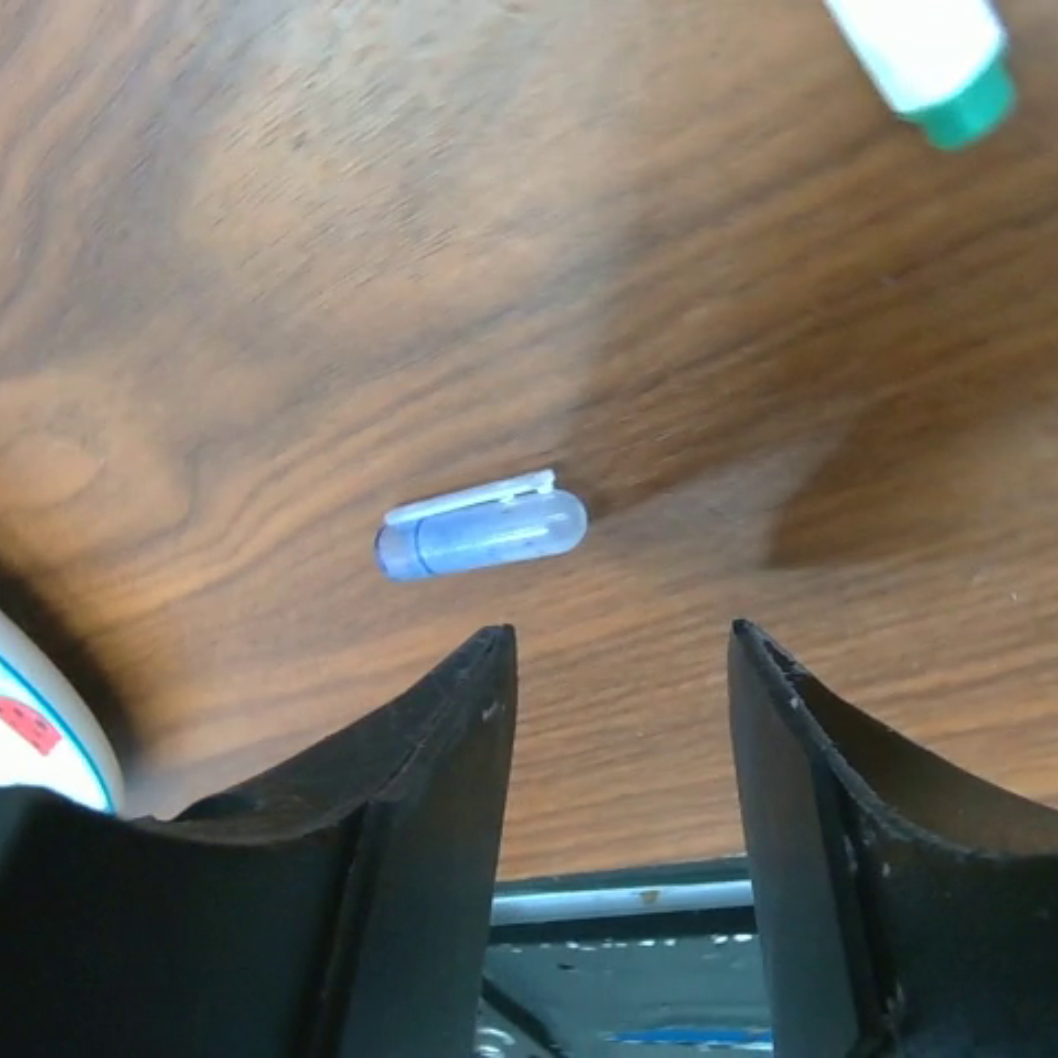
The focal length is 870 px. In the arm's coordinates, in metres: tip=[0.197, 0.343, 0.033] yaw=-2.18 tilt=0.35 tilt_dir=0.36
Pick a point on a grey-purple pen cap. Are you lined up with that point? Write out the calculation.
Grey-purple pen cap: pixel (483, 534)
Where the gripper would land: (656, 562)
Offset right in the image: about -0.030 m
Offset up in the image: about 0.007 m
Image right, in the arm's axes = (cos(yaw), sin(yaw)) = (cos(-2.18), sin(-2.18)) = (-0.572, -0.820)
Image up, in the arm's axes = (-sin(yaw), cos(yaw)) = (0.820, -0.572)
Move = offset right * image right + offset up * image up = -0.030 * (-0.572, -0.820) + 0.007 * (0.820, -0.572) = (0.023, 0.021) m
New position = tip + move = (0.197, 0.343) + (0.023, 0.021) = (0.220, 0.364) m
Distance to move = sqrt(0.023^2 + 0.021^2) = 0.031 m
Lined up (within 0.02 m)? 0.031 >= 0.02, so no
